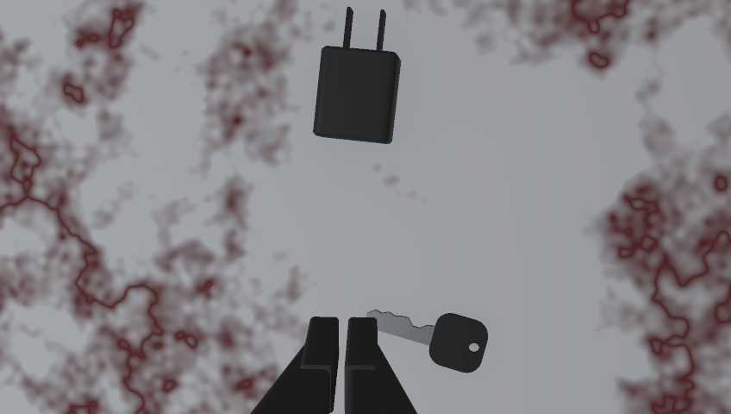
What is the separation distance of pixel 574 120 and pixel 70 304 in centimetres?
22.0

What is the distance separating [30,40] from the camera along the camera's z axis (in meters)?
0.29

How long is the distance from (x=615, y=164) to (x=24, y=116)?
241mm

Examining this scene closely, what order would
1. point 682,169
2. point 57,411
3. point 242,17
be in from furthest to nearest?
point 57,411 → point 242,17 → point 682,169

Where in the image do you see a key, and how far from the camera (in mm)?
(440,338), 267 mm

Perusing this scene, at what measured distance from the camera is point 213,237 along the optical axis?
0.28 m

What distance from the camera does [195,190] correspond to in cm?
28.1

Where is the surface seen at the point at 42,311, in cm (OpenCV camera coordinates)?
(-13.8, 4.5, 29.4)

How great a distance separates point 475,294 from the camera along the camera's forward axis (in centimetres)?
26.7

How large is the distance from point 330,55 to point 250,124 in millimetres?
47

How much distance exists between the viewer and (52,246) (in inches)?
11.49

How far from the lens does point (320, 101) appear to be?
0.834 feet

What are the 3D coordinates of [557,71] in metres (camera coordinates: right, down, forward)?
(0.072, -0.051, 0.259)

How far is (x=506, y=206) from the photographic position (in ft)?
0.87

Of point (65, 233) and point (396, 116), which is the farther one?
point (65, 233)

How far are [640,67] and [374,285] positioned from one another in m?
0.13

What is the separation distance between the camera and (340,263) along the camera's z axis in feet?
0.90

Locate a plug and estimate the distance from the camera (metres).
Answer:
(357, 90), 0.252 metres

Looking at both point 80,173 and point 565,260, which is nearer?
point 565,260
